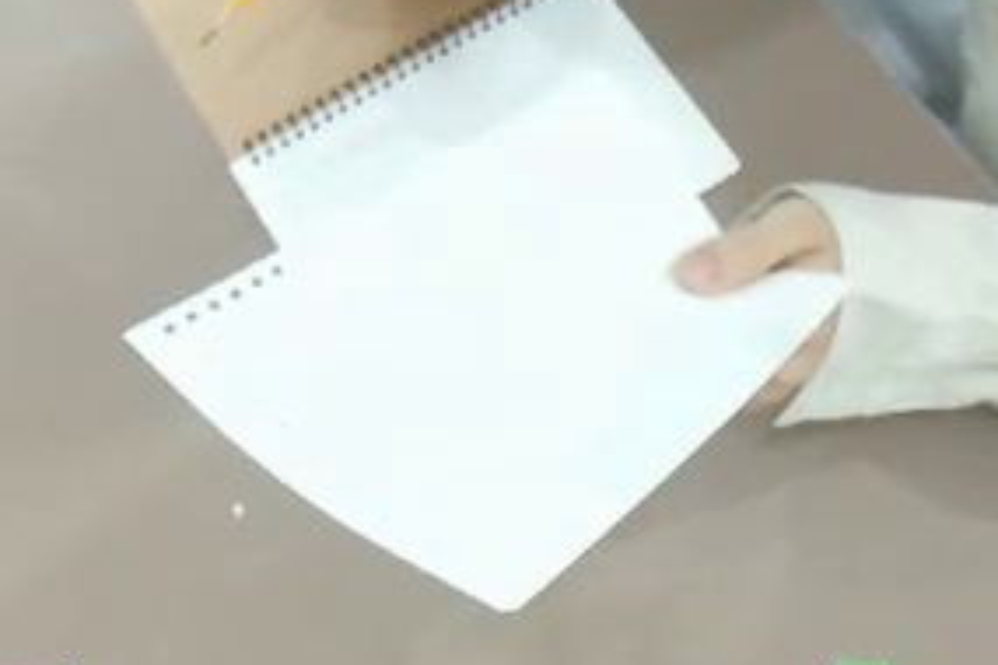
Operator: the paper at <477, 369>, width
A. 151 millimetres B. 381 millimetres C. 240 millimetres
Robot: C.
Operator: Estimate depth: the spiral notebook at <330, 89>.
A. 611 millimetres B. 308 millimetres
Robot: A.
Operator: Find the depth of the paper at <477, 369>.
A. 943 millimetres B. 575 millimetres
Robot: B.
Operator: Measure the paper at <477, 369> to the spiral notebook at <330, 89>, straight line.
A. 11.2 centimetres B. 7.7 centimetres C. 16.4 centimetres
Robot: C.
